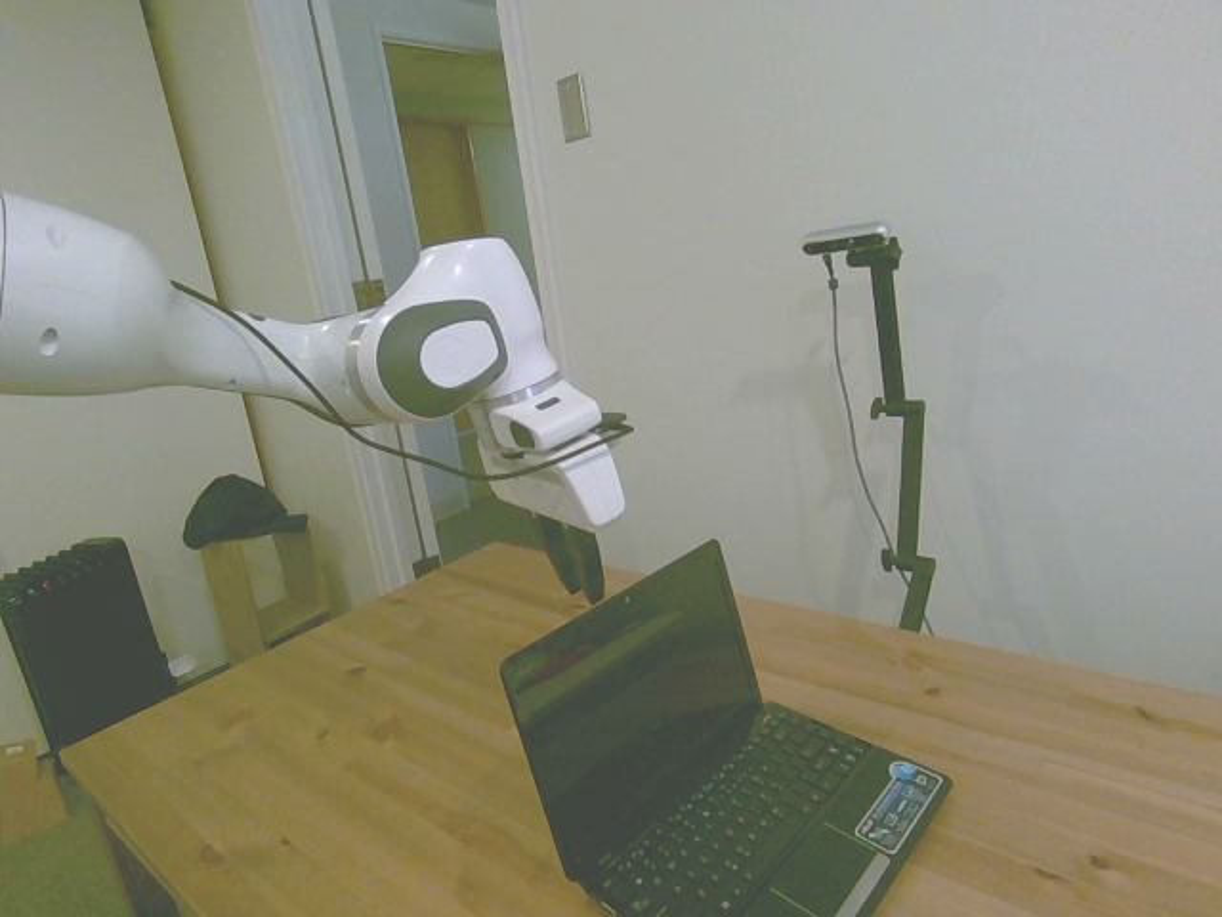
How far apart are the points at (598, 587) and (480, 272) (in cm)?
30.6
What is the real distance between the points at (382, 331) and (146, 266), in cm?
15.2
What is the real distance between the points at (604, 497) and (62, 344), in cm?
37.0
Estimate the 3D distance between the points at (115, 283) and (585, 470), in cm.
33.5
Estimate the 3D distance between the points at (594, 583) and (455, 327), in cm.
27.7
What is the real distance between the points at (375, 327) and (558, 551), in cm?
29.0
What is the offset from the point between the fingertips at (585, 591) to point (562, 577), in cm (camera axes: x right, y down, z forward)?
-2.3, -1.2, 0.7
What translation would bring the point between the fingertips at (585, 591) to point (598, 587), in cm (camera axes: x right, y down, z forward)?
1.4, -0.9, -2.8
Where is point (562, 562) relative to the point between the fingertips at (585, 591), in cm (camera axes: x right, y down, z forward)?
-2.3, -2.7, 0.5
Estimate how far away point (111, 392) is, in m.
0.444
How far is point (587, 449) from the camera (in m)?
0.612
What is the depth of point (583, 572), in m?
0.692
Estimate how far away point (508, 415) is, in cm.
62.4
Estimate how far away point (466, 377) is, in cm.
56.9
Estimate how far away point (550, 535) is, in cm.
73.0
